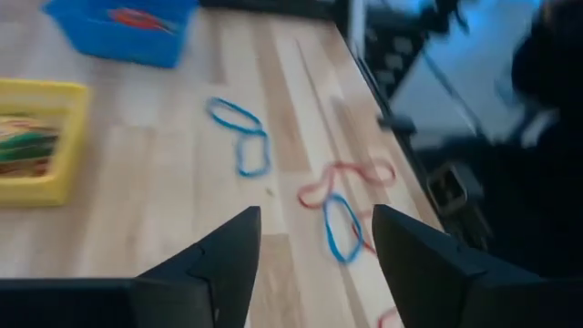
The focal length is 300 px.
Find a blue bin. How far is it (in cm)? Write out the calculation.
Position in the image: (102, 37)
Edges: (66, 34), (186, 34)
Size in the image = 186 - 66 = 120 px
Physical size: about 14.3 cm
Distance from the camera = focal length * physical size / size in the image = 300 * 14.3 / 120 = 35.8 cm
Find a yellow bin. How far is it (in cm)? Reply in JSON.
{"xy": [56, 100], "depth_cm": 27.9}
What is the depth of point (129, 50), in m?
0.379
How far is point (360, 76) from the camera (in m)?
0.504
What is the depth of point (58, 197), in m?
0.248
